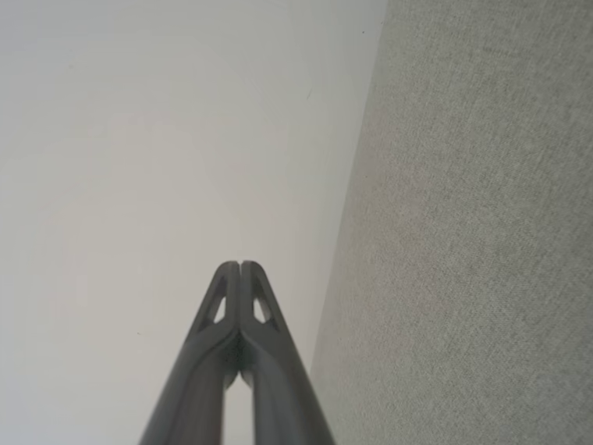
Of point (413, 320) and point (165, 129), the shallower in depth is point (413, 320).
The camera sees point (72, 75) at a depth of 39.9 centimetres.
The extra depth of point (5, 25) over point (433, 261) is 14.0 centimetres.
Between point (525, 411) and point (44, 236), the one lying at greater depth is point (44, 236).
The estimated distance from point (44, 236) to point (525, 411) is 51.3 centimetres.
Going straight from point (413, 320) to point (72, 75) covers 41.8 centimetres.
